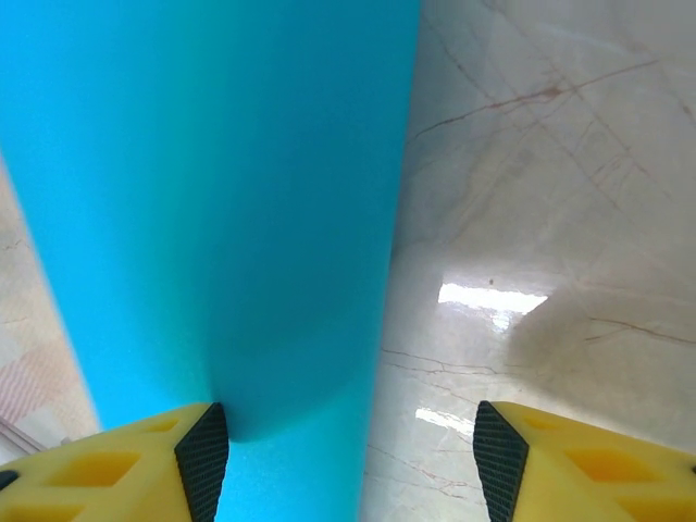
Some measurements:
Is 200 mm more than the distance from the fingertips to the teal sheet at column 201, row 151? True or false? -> True.
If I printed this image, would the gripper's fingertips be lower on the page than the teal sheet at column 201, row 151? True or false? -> True.
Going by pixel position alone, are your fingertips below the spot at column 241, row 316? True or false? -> True.
